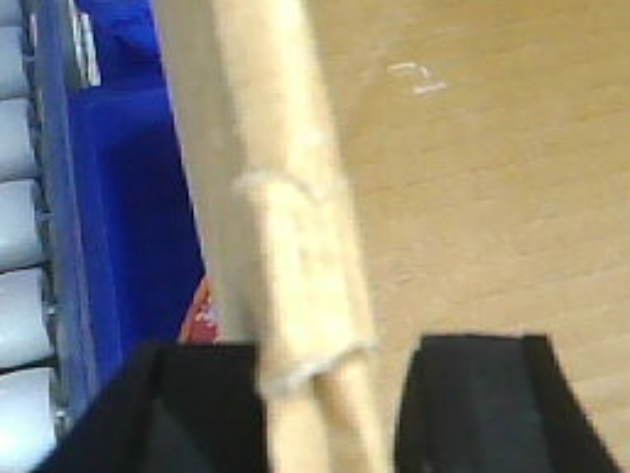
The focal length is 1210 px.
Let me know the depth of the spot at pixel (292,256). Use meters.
About 0.09 meters from the camera.
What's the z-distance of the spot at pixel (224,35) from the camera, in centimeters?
Roughly 10 centimeters from the viewpoint.
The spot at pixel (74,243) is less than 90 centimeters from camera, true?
Yes
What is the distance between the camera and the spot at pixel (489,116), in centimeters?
Its depth is about 32 centimeters.
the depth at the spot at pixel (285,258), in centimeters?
That's 9 centimeters.
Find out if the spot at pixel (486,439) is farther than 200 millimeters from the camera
No
